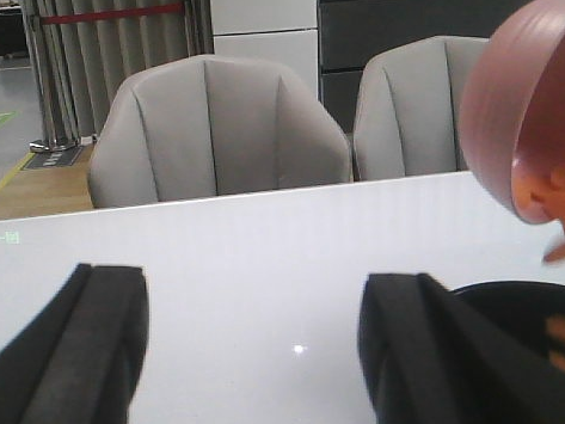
Q: What's the range from the camera to pixel [354, 265] in centimetres?
A: 68
Q: Using depth, how far is pixel [13, 362] from pixel [501, 245] in centimetres?
A: 70
Q: For this image, determine the depth of pixel [378, 172]. In centimetres, please.
A: 112
Q: When you look at this picture and think about how far things are from the camera, which would you say is nearer, pixel [421, 164] or pixel [509, 201]?
A: pixel [509, 201]
Q: How far into the scene is pixel [501, 245], counting from the camera in centimetres?
A: 71
Q: What's the camera's distance to pixel [25, 372] in centimetres?
A: 8
